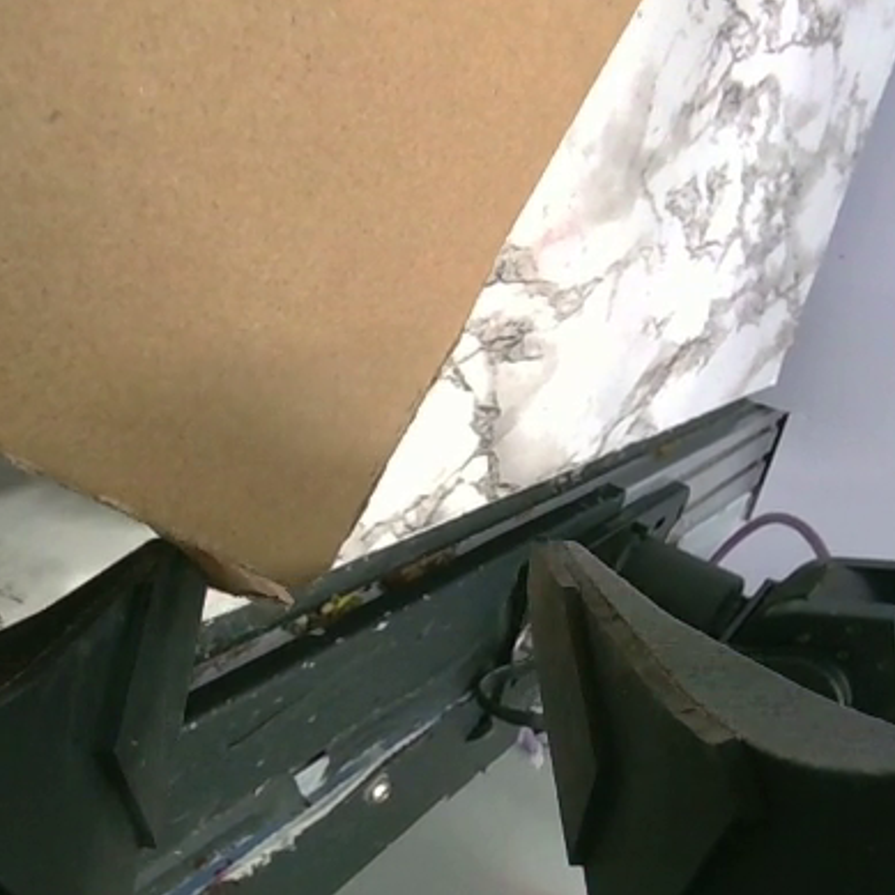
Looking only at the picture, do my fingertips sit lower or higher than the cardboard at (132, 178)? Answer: Lower
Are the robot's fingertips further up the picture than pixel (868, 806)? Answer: Yes
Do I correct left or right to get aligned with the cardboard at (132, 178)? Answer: Left
